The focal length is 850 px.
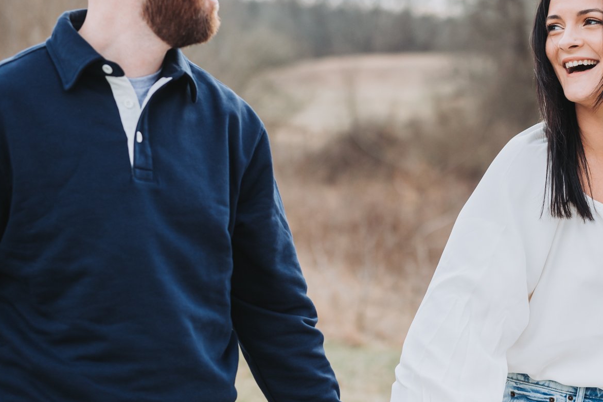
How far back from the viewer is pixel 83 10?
253cm

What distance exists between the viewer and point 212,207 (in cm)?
227

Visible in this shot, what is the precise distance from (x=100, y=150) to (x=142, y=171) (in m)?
0.11

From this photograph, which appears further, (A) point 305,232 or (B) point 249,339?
(A) point 305,232

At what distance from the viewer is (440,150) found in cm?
2694

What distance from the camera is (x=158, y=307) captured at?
2131 mm

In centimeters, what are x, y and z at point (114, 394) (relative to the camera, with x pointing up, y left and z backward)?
(-46, 45, -209)

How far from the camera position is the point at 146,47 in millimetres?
2340

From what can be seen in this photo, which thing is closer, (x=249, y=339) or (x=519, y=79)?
(x=249, y=339)

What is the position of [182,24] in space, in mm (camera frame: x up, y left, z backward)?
(487, 326, -2342)

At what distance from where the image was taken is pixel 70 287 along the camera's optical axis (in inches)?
82.4

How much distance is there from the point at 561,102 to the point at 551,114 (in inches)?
1.9

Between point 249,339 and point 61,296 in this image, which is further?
point 249,339

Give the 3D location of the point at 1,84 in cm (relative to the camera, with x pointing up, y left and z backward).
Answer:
(29, 74, -214)

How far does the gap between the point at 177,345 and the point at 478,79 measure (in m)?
25.8

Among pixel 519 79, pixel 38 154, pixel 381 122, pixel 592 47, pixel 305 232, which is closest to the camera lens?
pixel 38 154

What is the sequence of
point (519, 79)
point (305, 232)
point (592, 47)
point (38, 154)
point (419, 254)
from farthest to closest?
point (519, 79) > point (305, 232) > point (419, 254) > point (592, 47) > point (38, 154)

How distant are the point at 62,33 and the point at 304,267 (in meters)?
10.4

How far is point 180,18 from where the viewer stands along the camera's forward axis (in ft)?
7.65

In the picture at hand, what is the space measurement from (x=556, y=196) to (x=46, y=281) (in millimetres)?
1422

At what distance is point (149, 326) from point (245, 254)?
52 cm

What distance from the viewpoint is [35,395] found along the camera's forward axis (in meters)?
2.10

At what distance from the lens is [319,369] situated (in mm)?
2662
